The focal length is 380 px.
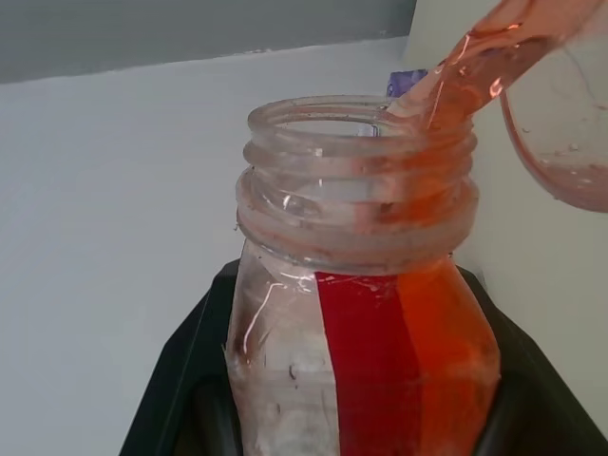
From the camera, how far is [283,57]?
30.45 inches

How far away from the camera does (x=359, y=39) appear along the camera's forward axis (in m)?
0.787

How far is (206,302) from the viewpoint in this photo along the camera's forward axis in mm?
72

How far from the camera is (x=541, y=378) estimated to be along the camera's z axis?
6.6cm

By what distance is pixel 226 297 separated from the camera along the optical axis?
7.1cm

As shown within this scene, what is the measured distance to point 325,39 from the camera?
77.6cm

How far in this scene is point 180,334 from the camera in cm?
6.9

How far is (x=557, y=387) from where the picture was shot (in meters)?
0.065

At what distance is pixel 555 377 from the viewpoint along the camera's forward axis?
0.218ft

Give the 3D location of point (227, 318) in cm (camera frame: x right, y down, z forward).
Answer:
(-1.4, 1.6, 6.9)
